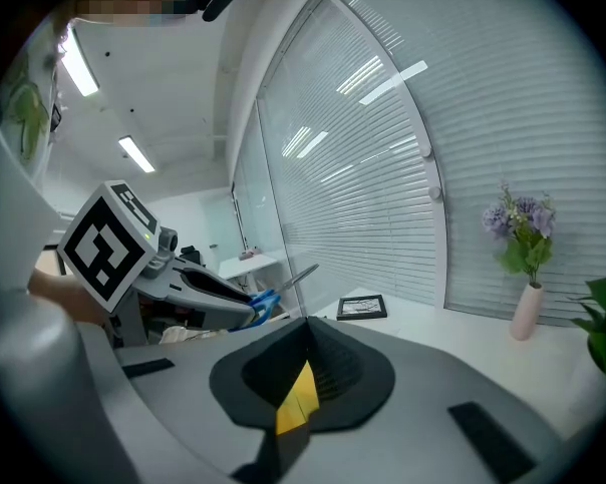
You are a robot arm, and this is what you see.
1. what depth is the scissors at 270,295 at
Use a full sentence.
Seen from the camera, the scissors at 270,295 lies at a depth of 8.0 inches.
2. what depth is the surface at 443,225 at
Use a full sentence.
Seen from the camera, the surface at 443,225 lies at a depth of 12.0 inches.
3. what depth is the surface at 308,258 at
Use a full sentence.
Seen from the camera, the surface at 308,258 lies at a depth of 40.1 inches.
